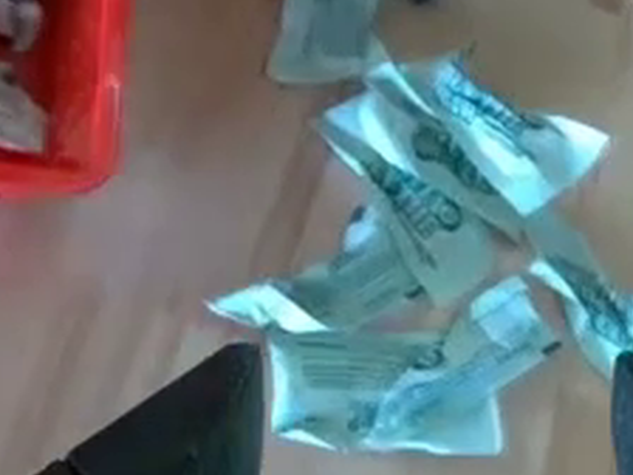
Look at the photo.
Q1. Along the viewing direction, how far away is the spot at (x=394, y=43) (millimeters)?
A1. I'd say 264 mm.

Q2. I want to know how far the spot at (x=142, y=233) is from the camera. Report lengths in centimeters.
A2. Somewhere near 22.8 cm.

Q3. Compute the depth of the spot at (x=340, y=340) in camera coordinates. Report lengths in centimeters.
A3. Approximately 23.3 cm.

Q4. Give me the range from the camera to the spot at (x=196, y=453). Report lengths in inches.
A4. I'd say 3.1 in.

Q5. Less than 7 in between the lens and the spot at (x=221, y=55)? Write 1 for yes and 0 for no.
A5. 0

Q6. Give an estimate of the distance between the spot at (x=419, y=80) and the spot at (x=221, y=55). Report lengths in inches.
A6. Best guess: 2.2 in.

